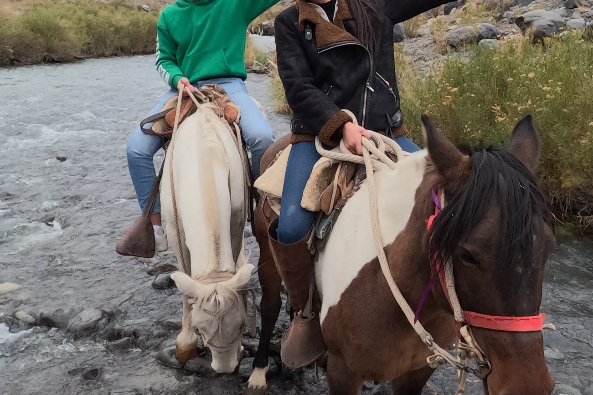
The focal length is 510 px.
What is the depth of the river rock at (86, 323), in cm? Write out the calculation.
Edges: (71, 336), (99, 310)
Actual size ≈ 29.8 cm
Size in pixels = sqrt((99 - 71)^2 + (336 - 310)^2) = 38 px
Distance = focal length * actual size / size in pixels = 510 * 29.8 / 38 = 399.9 cm
